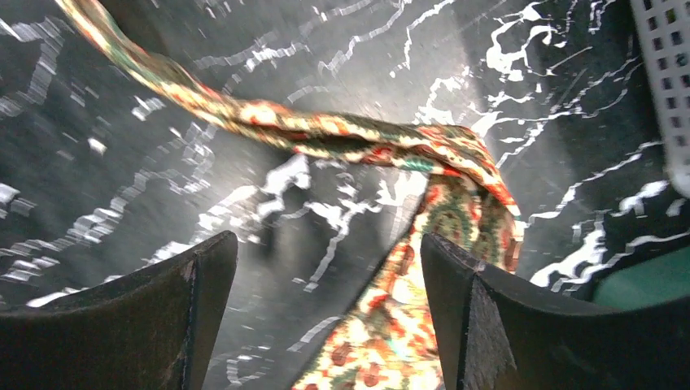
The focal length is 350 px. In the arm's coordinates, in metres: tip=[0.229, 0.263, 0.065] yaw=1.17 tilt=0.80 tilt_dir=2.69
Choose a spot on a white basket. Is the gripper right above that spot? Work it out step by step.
White basket: at (657, 18)
Where the gripper would land: (325, 222)
Gap right in the image ≈ 0.162 m
Gap up in the image ≈ 0.102 m
Image right, in the arm's axes = (cos(yaw), sin(yaw)) = (cos(1.17), sin(1.17)) = (0.390, 0.921)
Image up, in the arm's axes = (-sin(yaw), cos(yaw)) = (-0.921, 0.390)
Move = gap right · image right + gap up · image up = 0.162 · (0.390, 0.921) + 0.102 · (-0.921, 0.390) = (-0.031, 0.189) m
Goal = tip + move = (0.229, 0.263) + (-0.031, 0.189) = (0.198, 0.452) m
Distance to move = √((-0.031)² + 0.189²) = 0.192 m
Lined up (within 0.02 m)? 0.192 ≥ 0.02, so no
